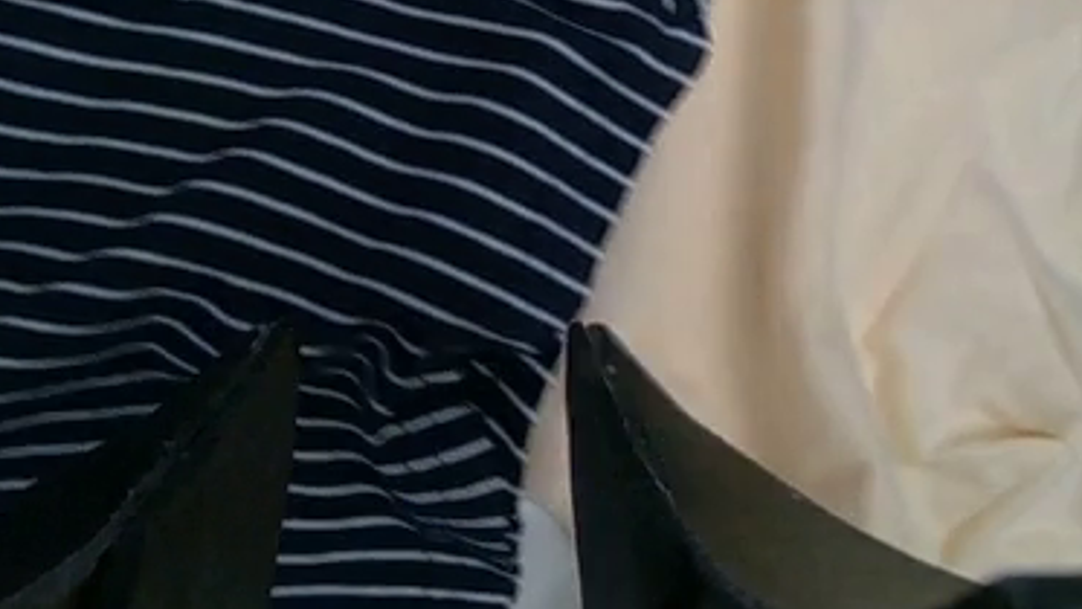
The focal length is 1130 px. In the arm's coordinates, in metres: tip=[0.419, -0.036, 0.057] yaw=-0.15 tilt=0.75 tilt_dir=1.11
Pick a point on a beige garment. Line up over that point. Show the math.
Beige garment: pixel (1010, 239)
Going straight down, the gripper lands at: (373, 268)
Error right in the picture ≈ 0.134 m
Error up in the picture ≈ -0.003 m
Picture right, in the arm's axes = (cos(yaw), sin(yaw)) = (cos(-0.15), sin(-0.15)) = (0.989, -0.149)
Picture up, in the arm's axes = (-sin(yaw), cos(yaw)) = (0.149, 0.989)
Move = error right × picture right + error up × picture up = 0.134 × (0.989, -0.149) + (-0.003) × (0.149, 0.989) = (0.132, -0.023) m
Goal = tip + move = (0.419, -0.036) + (0.132, -0.023) = (0.551, -0.059) m
Length of the move = √(0.132² + (-0.023)²) = 0.134 m
Lined up already (within 0.02 m)? 0.134 ≥ 0.02, so no
